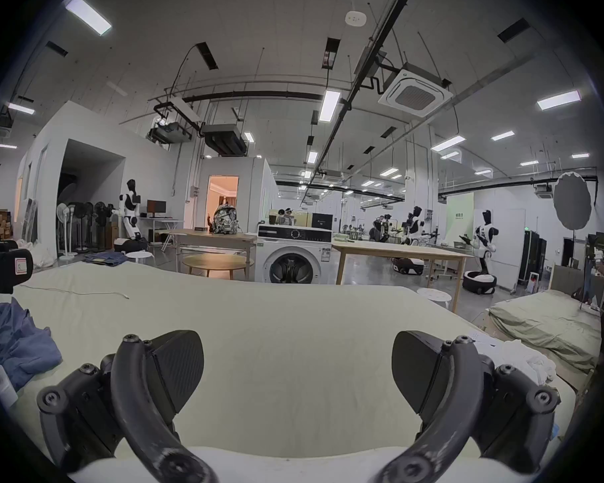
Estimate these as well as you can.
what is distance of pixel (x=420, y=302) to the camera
About 0.77 m
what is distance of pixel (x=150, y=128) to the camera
About 3.83 m
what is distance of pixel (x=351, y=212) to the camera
About 8.12 m
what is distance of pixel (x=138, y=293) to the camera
About 0.53 m
